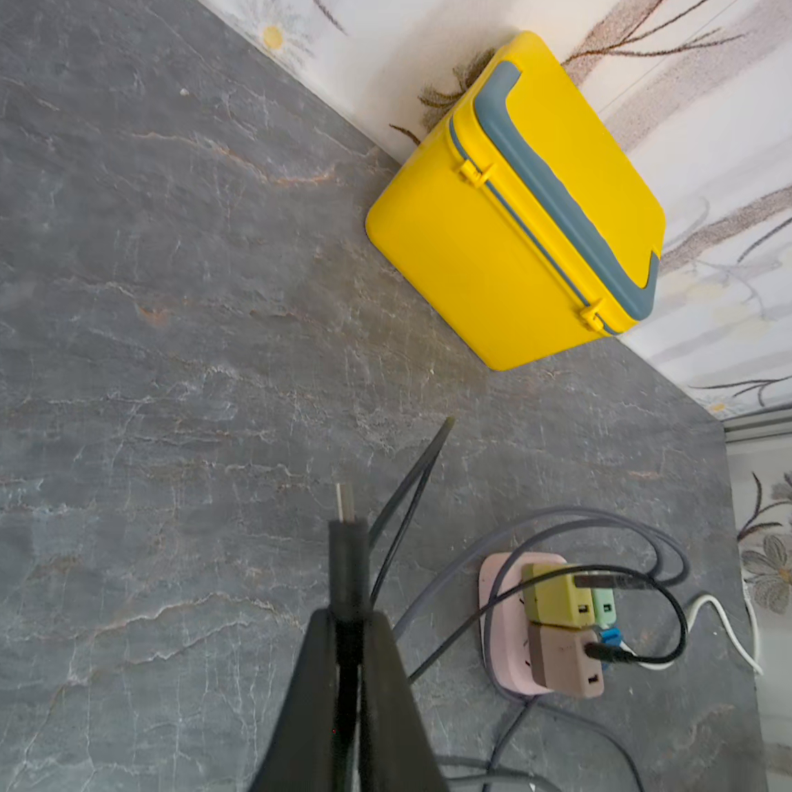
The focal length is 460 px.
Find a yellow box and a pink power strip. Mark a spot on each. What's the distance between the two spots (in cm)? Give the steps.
Yellow box: pixel (515, 218), depth ≈ 33.8 cm
Pink power strip: pixel (506, 644), depth ≈ 35.9 cm
Difference across the image ≈ 30.2 cm
Depth difference = 35.9 − 33.8 = 2.1 cm
Straight-line distance = √(difference across the image² + depth difference²) = √(30.2² + 2.1²) = 30.3 cm
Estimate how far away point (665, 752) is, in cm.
47.2
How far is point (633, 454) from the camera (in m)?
0.579
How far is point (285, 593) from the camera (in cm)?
30.7
